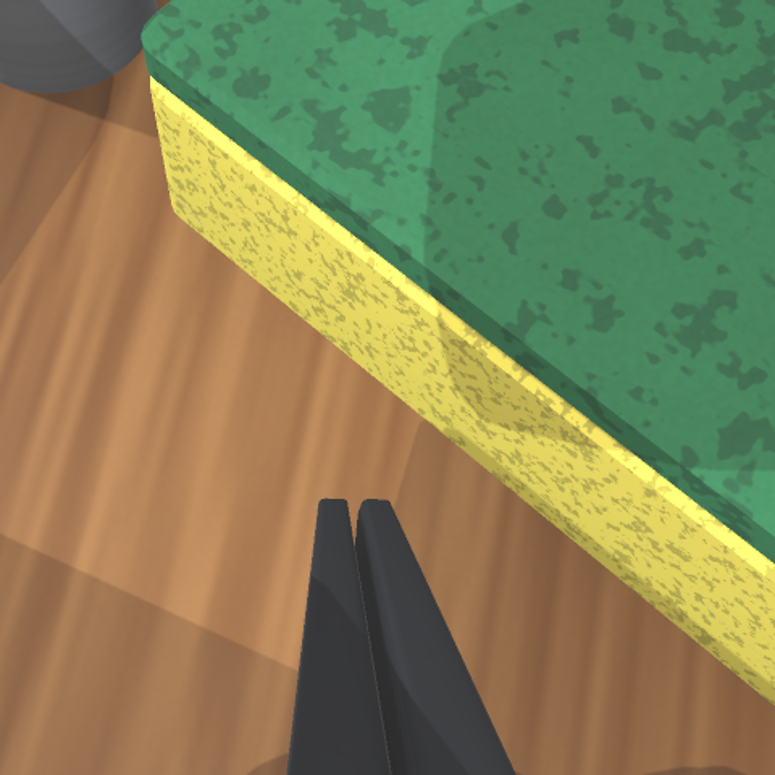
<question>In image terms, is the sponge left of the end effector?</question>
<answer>Nope.</answer>
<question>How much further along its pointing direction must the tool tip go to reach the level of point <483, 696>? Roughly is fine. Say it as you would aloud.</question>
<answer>One centimetre.</answer>
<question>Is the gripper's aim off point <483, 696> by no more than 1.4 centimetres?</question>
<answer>Nope.</answer>
